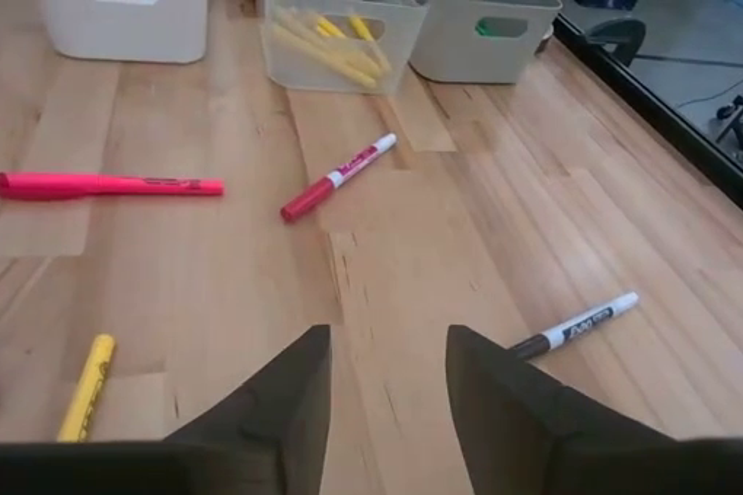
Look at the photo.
Which vertical rule-of-thirds line is the yellow marker located at (85, 399) farther from: left or right? right
Which should a helper touch first if told to work through the objects from left to right in this photo, the red-and-white marker located at (328, 184) or the yellow marker located at (85, 399)? the yellow marker
Suppose a sound pulse were emitted from the camera. Which would it hit sooner, the yellow marker located at (85, 399) or the red-and-white marker located at (328, 184)? the yellow marker
Suppose the red-and-white marker located at (328, 184) were placed in the yellow marker located at (85, 399)'s spot. Would it appear larger in the camera image than it does now? yes
